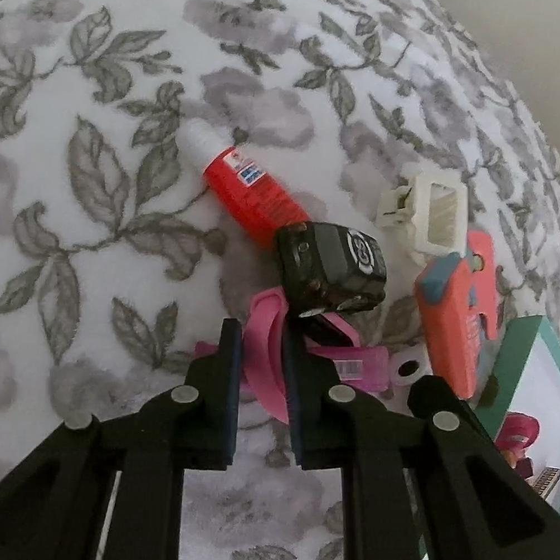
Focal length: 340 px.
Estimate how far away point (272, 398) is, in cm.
11.6
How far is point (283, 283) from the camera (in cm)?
11.9
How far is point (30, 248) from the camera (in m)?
0.127
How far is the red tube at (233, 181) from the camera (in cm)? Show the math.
Real size ≈ 2.3 cm
Edge pixels: (218, 197), (255, 162)
Apparent size = √((255 − 218)² + (197 − 162)²) = 51 px
Depth = focal length × real size / apparent size = 340 × 2.3 / 51 = 15.3 cm
